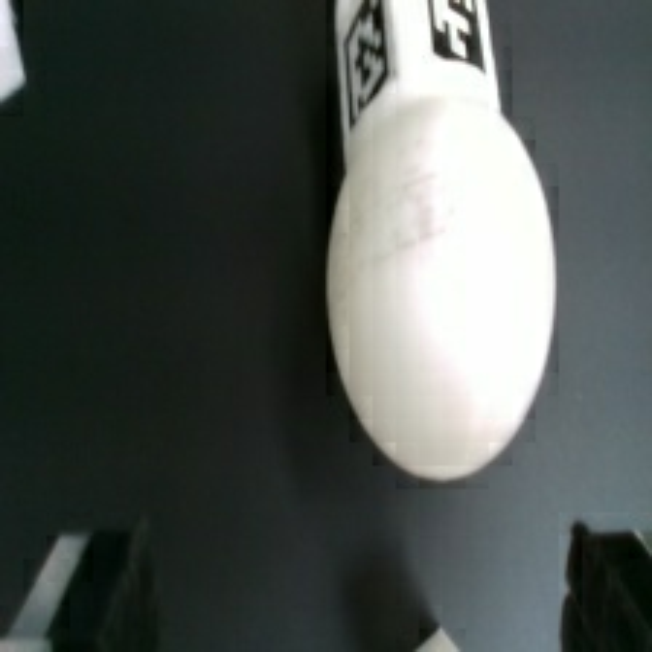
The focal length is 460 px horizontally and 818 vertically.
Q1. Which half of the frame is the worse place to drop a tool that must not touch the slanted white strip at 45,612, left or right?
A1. Left.

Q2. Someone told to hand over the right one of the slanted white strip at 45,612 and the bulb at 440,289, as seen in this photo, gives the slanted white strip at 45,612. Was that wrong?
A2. Yes.

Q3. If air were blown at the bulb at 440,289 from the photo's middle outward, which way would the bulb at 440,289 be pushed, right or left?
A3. Right.

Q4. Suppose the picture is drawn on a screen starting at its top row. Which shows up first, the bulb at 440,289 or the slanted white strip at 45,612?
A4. The bulb.

